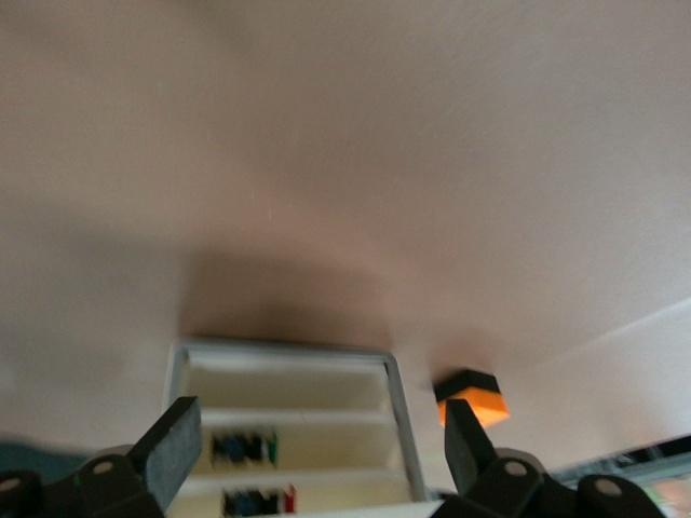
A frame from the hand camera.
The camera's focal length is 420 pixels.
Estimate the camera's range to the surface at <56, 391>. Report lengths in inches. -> about 22.2 in
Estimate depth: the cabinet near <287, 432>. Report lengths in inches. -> about 19.9 in
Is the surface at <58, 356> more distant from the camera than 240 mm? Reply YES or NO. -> YES
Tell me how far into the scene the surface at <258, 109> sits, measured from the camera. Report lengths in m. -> about 0.283 m
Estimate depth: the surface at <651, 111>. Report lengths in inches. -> about 12.4 in
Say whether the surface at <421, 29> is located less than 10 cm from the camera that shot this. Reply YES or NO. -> NO
